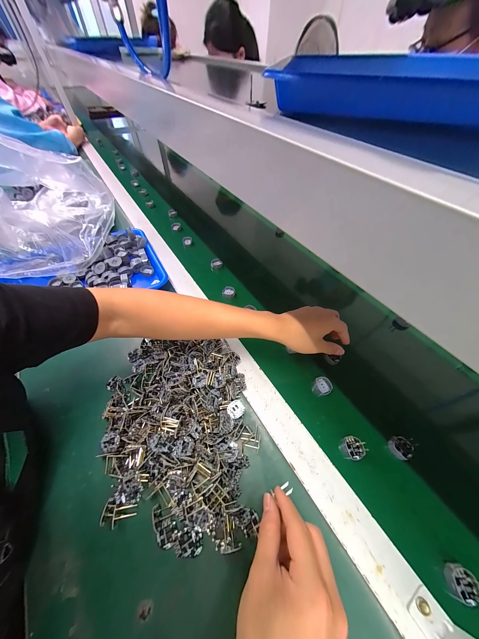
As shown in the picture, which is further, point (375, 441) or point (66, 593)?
point (375, 441)

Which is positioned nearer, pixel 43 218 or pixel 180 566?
pixel 180 566

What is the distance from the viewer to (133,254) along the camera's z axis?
1.677 ft

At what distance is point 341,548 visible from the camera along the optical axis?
0.235m

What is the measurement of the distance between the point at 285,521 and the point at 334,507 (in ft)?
0.332

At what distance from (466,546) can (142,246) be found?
2.380 feet

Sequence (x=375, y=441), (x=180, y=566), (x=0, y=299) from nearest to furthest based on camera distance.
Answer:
(x=0, y=299) → (x=180, y=566) → (x=375, y=441)

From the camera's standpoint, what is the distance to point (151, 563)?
0.735 feet

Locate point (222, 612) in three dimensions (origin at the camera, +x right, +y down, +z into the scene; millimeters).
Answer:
(-17, 290, 205)

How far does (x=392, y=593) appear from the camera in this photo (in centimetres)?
21.5

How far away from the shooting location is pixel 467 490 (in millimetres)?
598

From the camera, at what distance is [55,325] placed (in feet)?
0.759

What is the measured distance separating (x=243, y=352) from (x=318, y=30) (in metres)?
1.972

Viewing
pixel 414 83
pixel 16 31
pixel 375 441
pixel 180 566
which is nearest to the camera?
pixel 414 83

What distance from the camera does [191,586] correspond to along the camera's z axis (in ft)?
0.708

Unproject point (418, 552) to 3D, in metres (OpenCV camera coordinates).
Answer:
(0.222, 0.288, 0.256)

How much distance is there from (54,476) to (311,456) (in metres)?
0.337

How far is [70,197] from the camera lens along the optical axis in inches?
21.13

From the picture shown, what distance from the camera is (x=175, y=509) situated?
0.813 feet

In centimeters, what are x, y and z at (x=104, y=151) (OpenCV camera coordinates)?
(-66.9, -83.0, 102.7)

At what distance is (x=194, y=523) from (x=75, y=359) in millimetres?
305

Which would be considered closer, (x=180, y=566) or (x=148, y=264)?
(x=180, y=566)

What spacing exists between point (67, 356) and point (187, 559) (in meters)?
0.333
